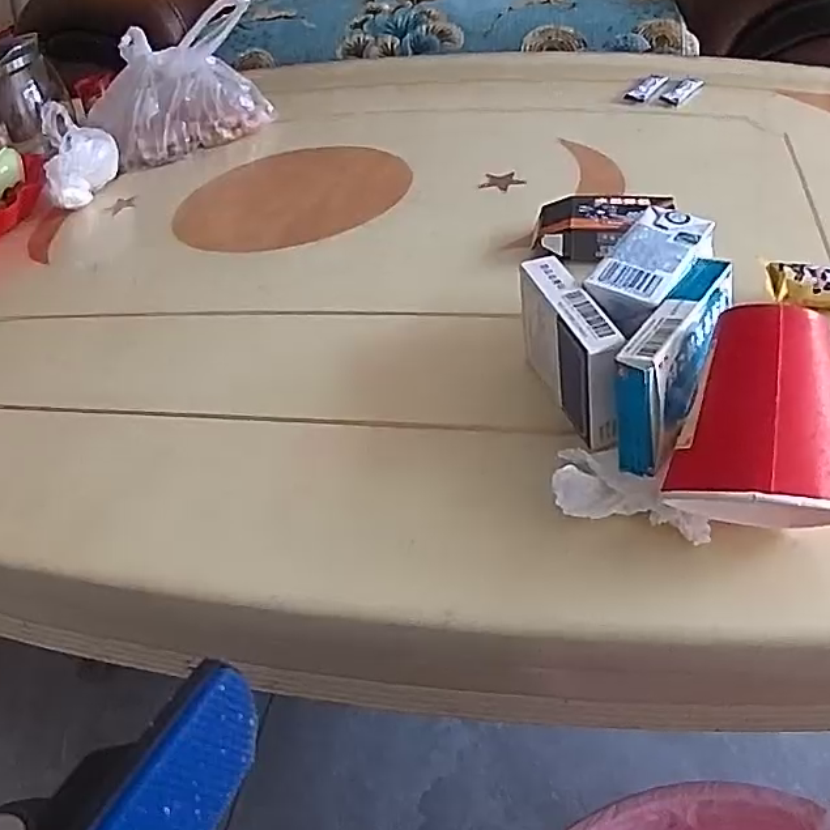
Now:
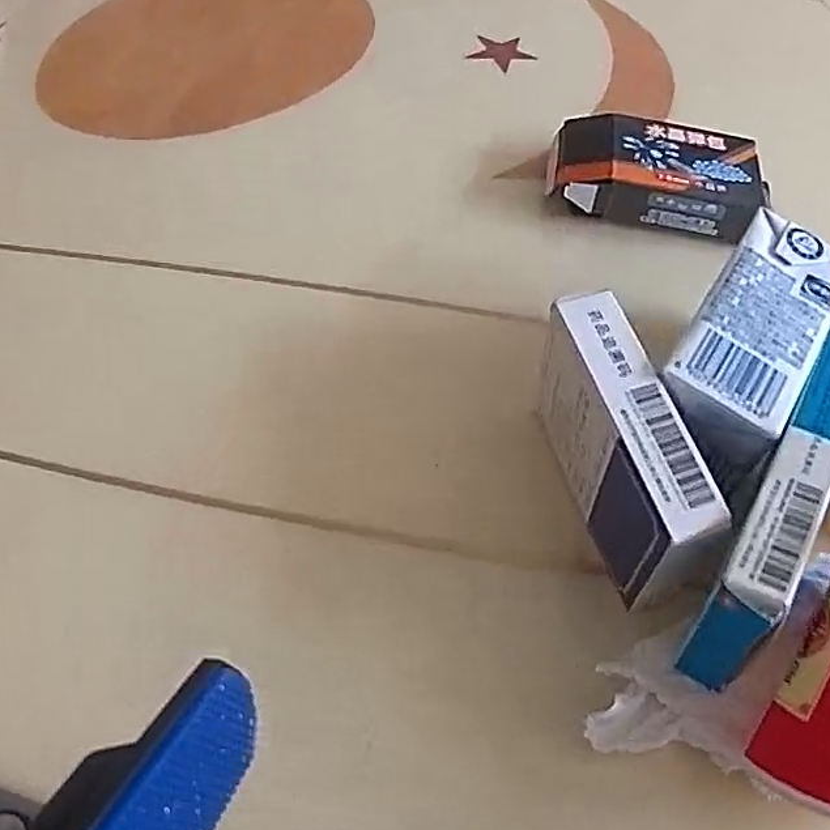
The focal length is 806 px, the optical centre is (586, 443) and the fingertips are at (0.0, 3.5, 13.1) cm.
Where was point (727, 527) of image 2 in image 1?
[622, 342]
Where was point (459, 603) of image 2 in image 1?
[477, 456]
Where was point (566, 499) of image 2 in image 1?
[549, 398]
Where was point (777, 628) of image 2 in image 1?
[661, 397]
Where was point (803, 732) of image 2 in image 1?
[690, 455]
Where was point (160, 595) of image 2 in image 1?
[278, 471]
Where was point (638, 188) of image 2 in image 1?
[589, 232]
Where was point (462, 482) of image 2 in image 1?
[480, 397]
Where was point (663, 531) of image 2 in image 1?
[585, 354]
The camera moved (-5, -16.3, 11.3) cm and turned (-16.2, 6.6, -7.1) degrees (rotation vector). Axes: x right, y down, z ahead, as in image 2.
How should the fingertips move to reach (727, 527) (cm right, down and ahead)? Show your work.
In image 1: (622, 342)
Lens distortion: small
Without the rotation = (622, 342) rotated by (16.2, -6.6, 7.1) degrees = (556, 95)
Shift in y = 95 - 527 = -432 px
Pixels from centre = 95 - 443 = -348 px
Depth = (focal length × move down - pixels from centre × move ahead) / shift = (806 × (-16.3) - (-348) × 11.3) / (-432) = (-13137.8 - (-3932.4)) / (-432) = -9205.4 / (-432) = 21.3 cm
Right of the camera = (x - centre x) × depth / focal length = (727 - 586) × 21.3 / 806 = 3.7 cm
Down from the camera = (y - centre y) × depth / focal length = (527 - 443) × 21.3 / 806 = 2.2 cm
From the fingertips = (right, down, depth) - fingertips = (3.7, 2.2, 21.3) - (0.0, 3.5, 13.1) = (3.7, -1.3, 8.2) cm
Between the fingers? no
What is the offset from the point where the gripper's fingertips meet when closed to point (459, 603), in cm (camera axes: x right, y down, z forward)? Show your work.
In image 1: (477, 456)
Lens distortion: small
Without the rotation = (477, 456) rotated by (16.2, -6.6, 7.1) degrees = (388, 200)
Shift in y = 200 - 603 = -403 px
Pixels from centre = 200 - 443 = -243 px
Depth = (focal length × move down - pixels from centre × move ahead) / shift = (806 × (-16.3) - (-243) × 11.3) / (-403) = (-13137.8 - (-2745.9)) / (-403) = -10391.9 / (-403) = 25.8 cm
Right of the camera ≈ -4.2 cm
Down from the camera ≈ 5.2 cm
From the fingertips = (right, down, depth) - fingertips = (-4.2, 5.2, 25.8) - (0.0, 3.5, 13.1) = (-4.2, 1.7, 12.7) cm
Between the fingers? no
